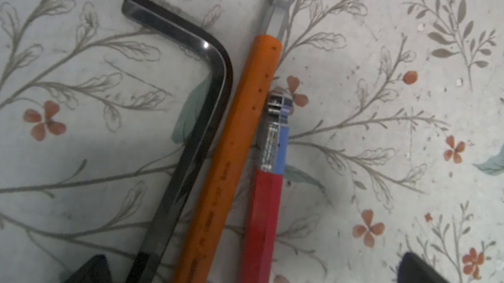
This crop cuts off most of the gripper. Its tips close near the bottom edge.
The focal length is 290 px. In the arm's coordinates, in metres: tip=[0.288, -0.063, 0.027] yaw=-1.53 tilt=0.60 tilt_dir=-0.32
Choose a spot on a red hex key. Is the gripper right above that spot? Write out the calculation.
Red hex key: at (262, 218)
Where the gripper would land: (243, 258)
Gap right in the picture ≈ 0.007 m
Gap up in the picture ≈ 0.014 m
Picture right, in the arm's axes = (cos(yaw), sin(yaw)) = (cos(-1.53), sin(-1.53)) = (0.041, -0.999)
Picture up, in the arm's axes = (-sin(yaw), cos(yaw)) = (0.999, 0.041)
Move = gap right × picture right + gap up × picture up = 0.007 × (0.041, -0.999) + 0.014 × (0.999, 0.041) = (0.014, -0.006) m
Target = tip + move = (0.288, -0.063) + (0.014, -0.006) = (0.302, -0.069) m
Length of the move = √(0.014² + (-0.006)²) = 0.015 m
Lined up (within 0.02 m)? 0.015 < 0.02, so yes
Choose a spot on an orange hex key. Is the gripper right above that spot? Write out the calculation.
Orange hex key: at (242, 133)
Where the gripper would land: (243, 258)
Gap right in the picture ≈ 0.000 m
Gap up in the picture ≈ 0.042 m
Picture right, in the arm's axes = (cos(yaw), sin(yaw)) = (cos(-1.53), sin(-1.53)) = (0.041, -0.999)
Picture up, in the arm's axes = (-sin(yaw), cos(yaw)) = (0.999, 0.041)
Move = gap right × picture right + gap up × picture up = 0.000 × (0.041, -0.999) + 0.042 × (0.999, 0.041) = (0.042, 0.002) m
Target = tip + move = (0.288, -0.063) + (0.042, 0.002) = (0.330, -0.061) m
Length of the move = √(0.042² + 0.002²) = 0.042 m
Lined up (within 0.02 m)? 0.042 ≥ 0.02, so no
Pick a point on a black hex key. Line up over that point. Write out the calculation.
Black hex key: at (215, 96)
Where the gripper would land: (243, 258)
Gap right in the picture ≈ -0.010 m
Gap up in the picture ≈ 0.055 m
Picture right, in the arm's axes = (cos(yaw), sin(yaw)) = (cos(-1.53), sin(-1.53)) = (0.041, -0.999)
Picture up, in the arm's axes = (-sin(yaw), cos(yaw)) = (0.999, 0.041)
Move = gap right × picture right + gap up × picture up = -0.010 × (0.041, -0.999) + 0.055 × (0.999, 0.041) = (0.055, 0.012) m
Target = tip + move = (0.288, -0.063) + (0.055, 0.012) = (0.343, -0.051) m
Length of the move = √(0.055² + 0.012²) = 0.056 m
Lined up before moving (within 0.02 m)? 0.056 ≥ 0.02, so no
